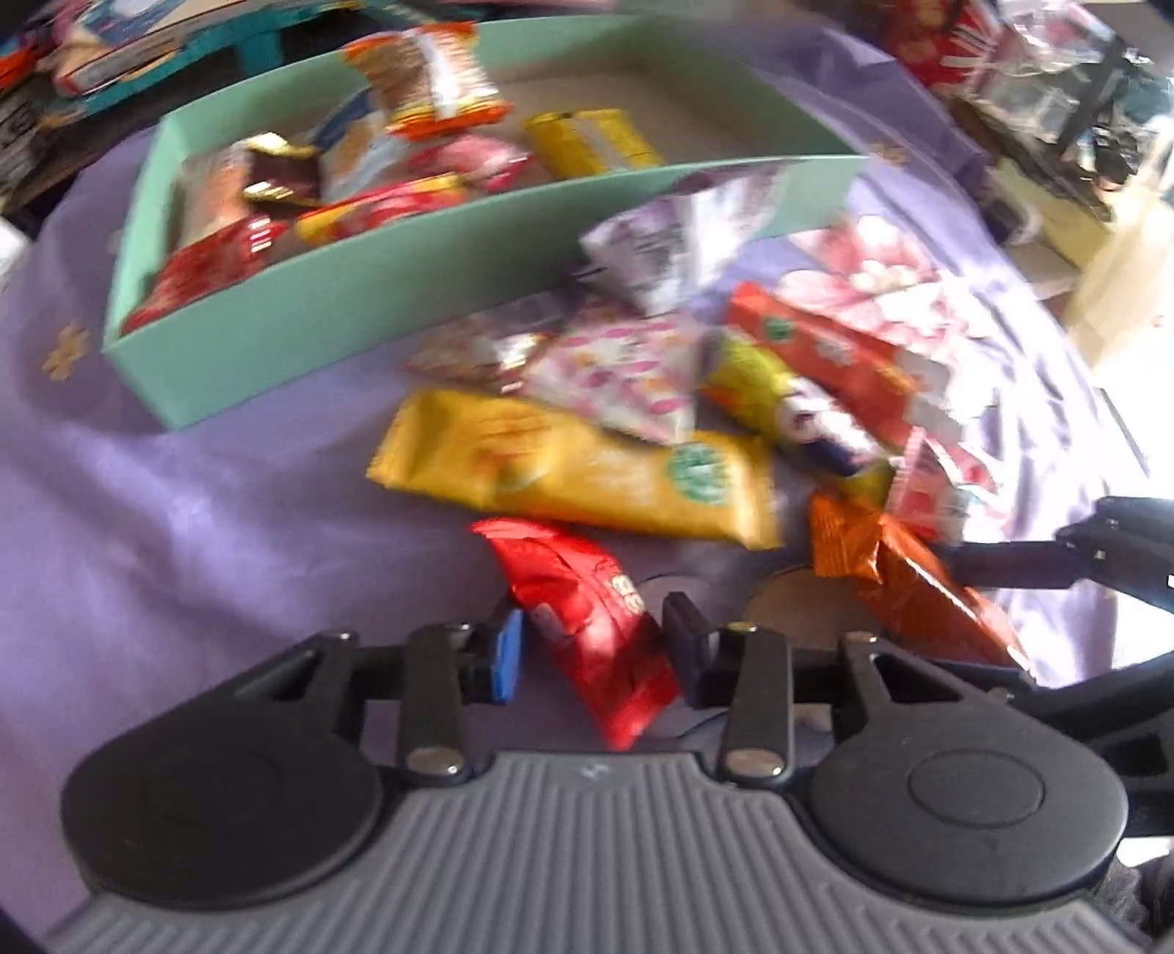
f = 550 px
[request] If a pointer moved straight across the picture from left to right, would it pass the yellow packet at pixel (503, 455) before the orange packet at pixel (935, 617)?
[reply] Yes.
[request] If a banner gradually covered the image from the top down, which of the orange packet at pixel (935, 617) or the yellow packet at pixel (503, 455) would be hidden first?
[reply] The yellow packet.
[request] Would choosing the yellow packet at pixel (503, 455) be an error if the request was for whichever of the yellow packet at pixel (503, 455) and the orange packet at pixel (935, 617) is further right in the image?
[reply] Yes.
